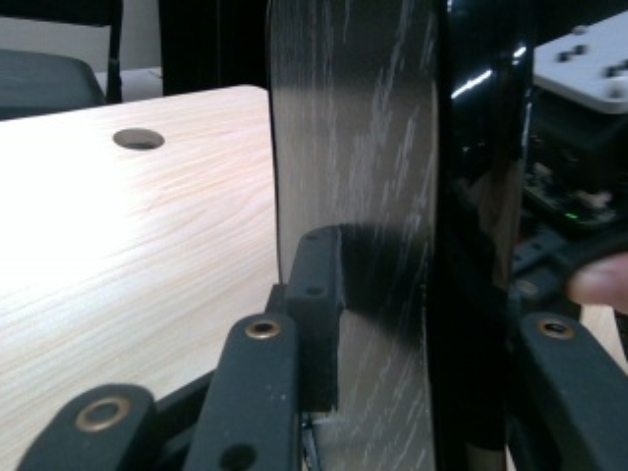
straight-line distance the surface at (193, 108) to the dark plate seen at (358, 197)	51 cm.
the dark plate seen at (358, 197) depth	9 cm.
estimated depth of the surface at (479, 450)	7 cm.
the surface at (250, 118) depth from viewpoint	57 cm.
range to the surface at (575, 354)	6 cm.
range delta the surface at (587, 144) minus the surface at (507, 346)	8 cm.
